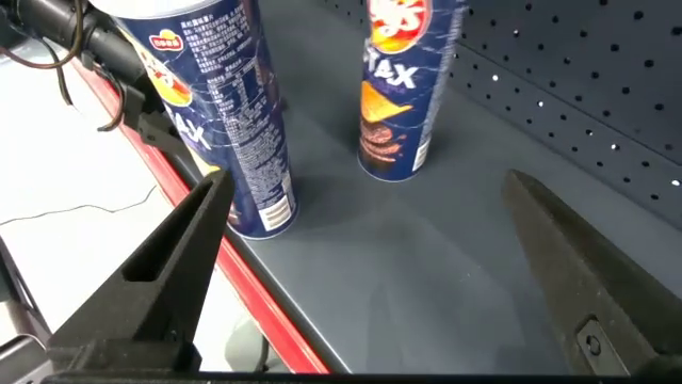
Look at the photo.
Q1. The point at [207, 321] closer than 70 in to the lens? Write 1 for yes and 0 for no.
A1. 1

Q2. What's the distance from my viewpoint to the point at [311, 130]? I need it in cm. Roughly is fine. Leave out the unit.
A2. 36

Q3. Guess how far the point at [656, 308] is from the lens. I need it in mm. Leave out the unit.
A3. 67

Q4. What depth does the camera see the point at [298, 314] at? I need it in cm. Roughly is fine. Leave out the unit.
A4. 26

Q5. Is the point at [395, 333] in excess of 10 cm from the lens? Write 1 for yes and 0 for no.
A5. 1

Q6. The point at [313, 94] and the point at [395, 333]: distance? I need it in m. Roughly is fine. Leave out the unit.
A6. 0.26

